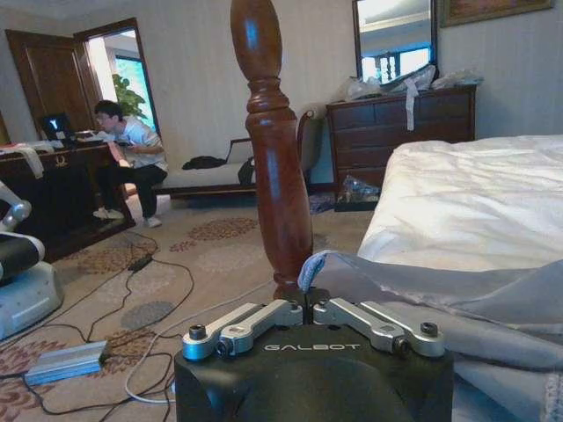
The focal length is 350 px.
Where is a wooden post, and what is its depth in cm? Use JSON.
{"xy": [284, 215], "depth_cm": 62.0}
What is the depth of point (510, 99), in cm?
298.5
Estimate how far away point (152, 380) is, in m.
1.200
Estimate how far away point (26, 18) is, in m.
3.773
